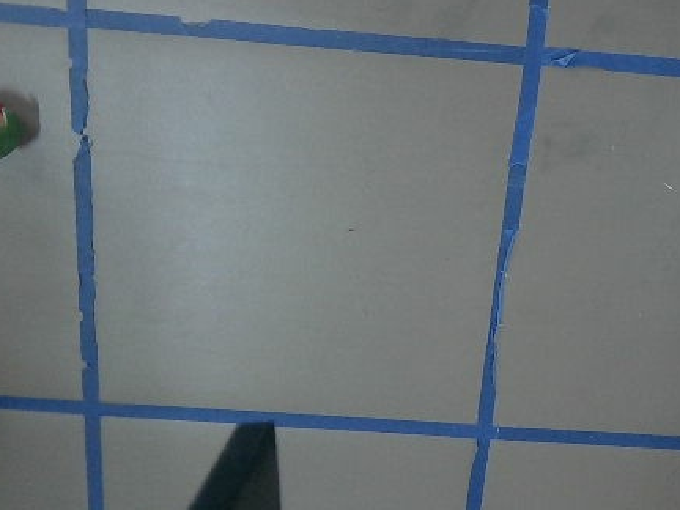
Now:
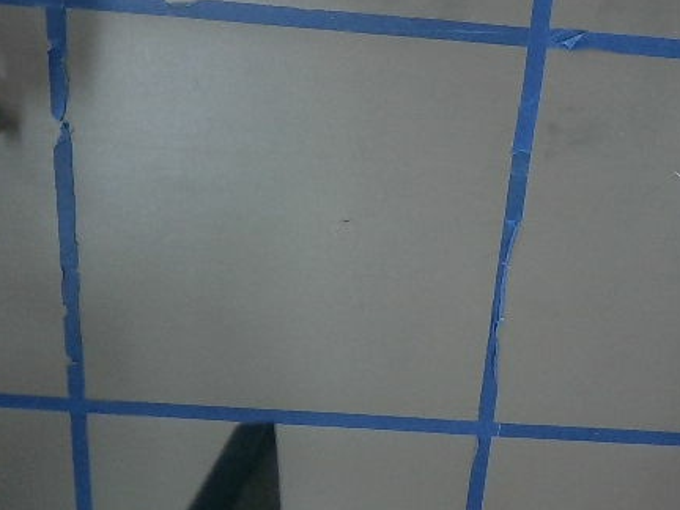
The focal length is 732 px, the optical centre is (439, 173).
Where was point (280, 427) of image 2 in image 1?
[284, 429]
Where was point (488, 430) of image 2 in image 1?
[487, 433]
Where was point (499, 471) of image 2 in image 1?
[498, 474]
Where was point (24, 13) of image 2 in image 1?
[48, 33]
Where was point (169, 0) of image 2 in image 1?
[184, 21]
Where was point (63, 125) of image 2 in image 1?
[83, 138]
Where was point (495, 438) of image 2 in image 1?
[493, 441]
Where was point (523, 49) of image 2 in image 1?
[519, 67]
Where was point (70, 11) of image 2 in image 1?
[91, 31]
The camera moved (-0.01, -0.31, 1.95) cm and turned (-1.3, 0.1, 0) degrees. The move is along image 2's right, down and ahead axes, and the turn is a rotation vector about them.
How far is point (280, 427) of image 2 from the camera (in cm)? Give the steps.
In image 1: (284, 429)
Lens distortion: small
Corrected for the turn = (284, 429) rotated by (1.3, -0.1, 0) degrees = (284, 411)
Shift in y = 411 - 427 = -16 px
Pixels from centre = 411 - 173 = 238 px
Depth = (focal length · move down - pixels from centre · move ahead) / shift = (732 · (-0.31) - 238 · 1.95) / (-16) = (-226.92 - 464.1) / (-16) = -691.02 / (-16) = 43.2 cm
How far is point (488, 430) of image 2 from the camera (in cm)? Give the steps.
In image 1: (487, 433)
Lens distortion: small
Corrected for the turn = (487, 433) rotated by (1.3, -0.1, 0) degrees = (485, 414)
Shift in y = 414 - 430 = -16 px
Pixels from centre = 414 - 173 = 241 px
Depth = (focal length · move down - pixels from centre · move ahead) / shift = (732 · (-0.31) - 241 · 1.95) / (-16) = (-226.92 - 469.95) / (-16) = -696.87 / (-16) = 43.6 cm
